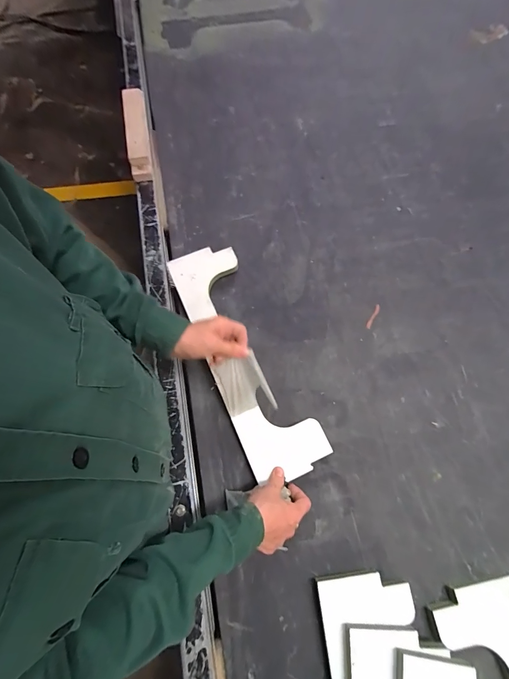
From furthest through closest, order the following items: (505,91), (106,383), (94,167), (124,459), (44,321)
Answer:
(94,167) > (505,91) > (124,459) > (106,383) > (44,321)

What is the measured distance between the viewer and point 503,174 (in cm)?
74.1

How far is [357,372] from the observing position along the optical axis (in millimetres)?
565

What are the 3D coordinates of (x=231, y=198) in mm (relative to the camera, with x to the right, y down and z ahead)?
(-51, -311, 692)

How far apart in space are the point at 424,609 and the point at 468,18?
5.208ft

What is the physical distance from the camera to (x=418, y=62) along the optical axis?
0.90 metres

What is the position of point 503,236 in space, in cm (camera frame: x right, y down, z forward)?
(54.9, -22.7, 69.3)

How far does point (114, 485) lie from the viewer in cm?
26.4

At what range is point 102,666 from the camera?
259mm

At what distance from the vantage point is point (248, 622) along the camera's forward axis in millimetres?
437

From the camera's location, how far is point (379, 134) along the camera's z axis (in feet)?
2.55

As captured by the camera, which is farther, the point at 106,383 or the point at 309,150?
the point at 309,150

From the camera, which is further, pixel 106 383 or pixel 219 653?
pixel 219 653

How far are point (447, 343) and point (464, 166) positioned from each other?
0.46 m

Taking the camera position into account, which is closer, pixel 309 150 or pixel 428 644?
pixel 428 644

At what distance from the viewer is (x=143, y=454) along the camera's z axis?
32.9cm

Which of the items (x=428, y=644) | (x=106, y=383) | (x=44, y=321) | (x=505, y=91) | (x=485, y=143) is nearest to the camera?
(x=44, y=321)

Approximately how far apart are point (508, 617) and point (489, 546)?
82 millimetres

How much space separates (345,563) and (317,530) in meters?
0.06

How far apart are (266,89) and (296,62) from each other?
0.14 m

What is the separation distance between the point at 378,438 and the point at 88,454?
0.45 metres

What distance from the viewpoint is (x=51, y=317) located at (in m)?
0.23

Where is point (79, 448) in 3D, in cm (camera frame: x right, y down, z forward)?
(-13.1, 8.1, 23.5)
